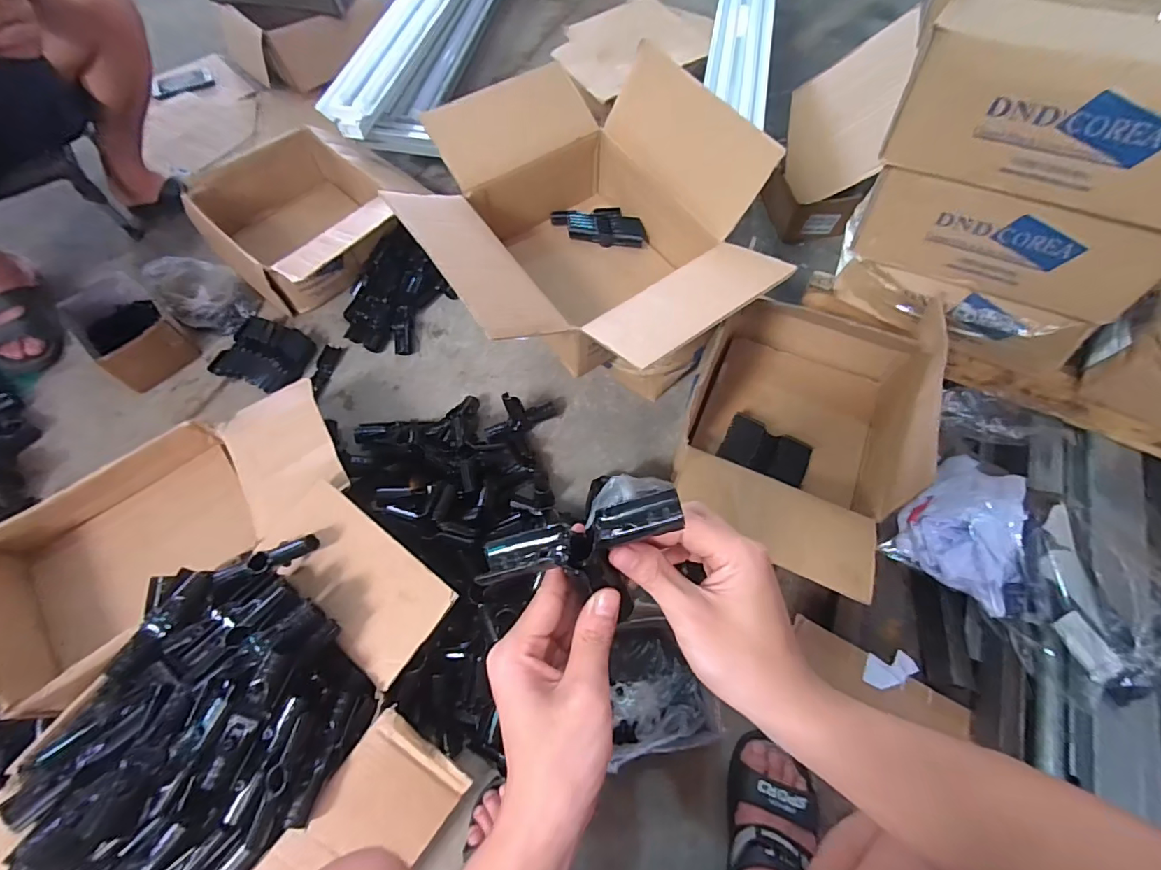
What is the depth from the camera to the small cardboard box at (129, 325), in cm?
97.9
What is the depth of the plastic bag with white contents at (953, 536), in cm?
71.9
